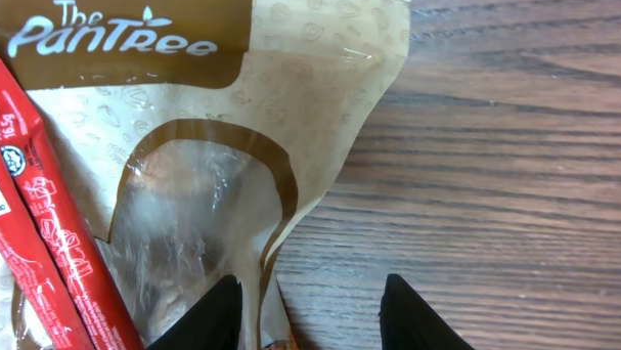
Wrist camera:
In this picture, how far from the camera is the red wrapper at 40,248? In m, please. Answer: 0.092 m
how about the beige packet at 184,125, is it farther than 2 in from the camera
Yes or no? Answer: yes
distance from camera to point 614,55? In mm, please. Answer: 103 mm
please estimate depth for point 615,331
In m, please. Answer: 0.129 m
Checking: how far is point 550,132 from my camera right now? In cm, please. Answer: 11.0 cm
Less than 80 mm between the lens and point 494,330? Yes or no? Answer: no
